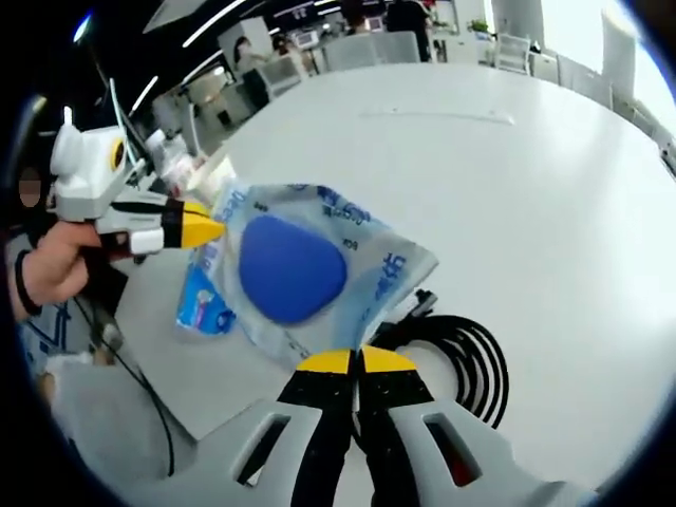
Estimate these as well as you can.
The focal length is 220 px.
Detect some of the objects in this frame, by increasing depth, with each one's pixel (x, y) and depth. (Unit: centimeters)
1. coiled black cable: [477, 360]; 12.3 cm
2. blue rounded object: [289, 273]; 15.6 cm
3. blue plastic packet: [201, 308]; 20.4 cm
4. white chair: [280, 75]; 187.3 cm

